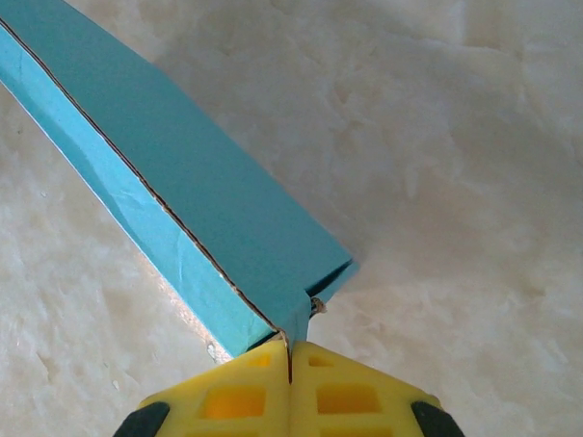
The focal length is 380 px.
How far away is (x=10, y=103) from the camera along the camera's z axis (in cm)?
29.9

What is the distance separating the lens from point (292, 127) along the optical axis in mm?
240

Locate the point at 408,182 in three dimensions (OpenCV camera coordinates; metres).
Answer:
(0.068, -0.021, 0.222)

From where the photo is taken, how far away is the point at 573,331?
19.8 centimetres

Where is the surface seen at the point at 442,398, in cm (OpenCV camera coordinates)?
(8.5, 10.2, 21.2)

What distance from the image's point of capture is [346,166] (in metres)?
0.231

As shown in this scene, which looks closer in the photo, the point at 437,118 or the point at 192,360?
the point at 437,118

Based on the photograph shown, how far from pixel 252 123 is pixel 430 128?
0.359 feet

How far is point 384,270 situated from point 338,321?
0.041 meters

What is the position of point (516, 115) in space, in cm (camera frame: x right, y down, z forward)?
(12.3, -5.6, 20.9)

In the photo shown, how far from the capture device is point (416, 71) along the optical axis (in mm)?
223

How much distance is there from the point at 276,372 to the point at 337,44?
0.215 metres

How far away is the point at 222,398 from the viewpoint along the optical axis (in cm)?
7.1

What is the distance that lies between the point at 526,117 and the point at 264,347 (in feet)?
0.655

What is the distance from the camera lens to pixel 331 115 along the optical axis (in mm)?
234

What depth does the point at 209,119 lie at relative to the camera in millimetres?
249

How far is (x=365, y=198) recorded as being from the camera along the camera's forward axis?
22.8 cm

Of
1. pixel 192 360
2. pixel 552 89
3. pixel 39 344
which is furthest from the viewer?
pixel 39 344

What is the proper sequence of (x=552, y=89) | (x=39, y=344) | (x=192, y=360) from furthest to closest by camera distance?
(x=39, y=344)
(x=192, y=360)
(x=552, y=89)

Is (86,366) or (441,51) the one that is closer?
(441,51)

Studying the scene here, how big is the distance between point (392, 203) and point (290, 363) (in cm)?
16.1

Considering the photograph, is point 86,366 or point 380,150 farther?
point 86,366
